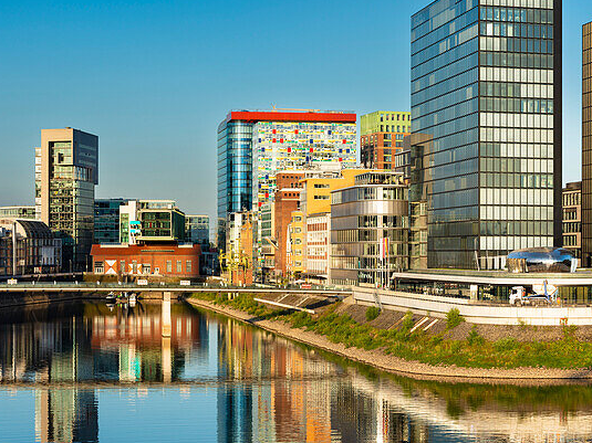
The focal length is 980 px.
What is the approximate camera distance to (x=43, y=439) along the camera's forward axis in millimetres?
80169

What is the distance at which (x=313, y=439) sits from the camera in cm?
7851

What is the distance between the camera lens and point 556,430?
7567 centimetres

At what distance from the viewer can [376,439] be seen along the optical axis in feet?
253

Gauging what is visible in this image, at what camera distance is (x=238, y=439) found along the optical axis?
258 feet

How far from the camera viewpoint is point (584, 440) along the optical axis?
72133mm
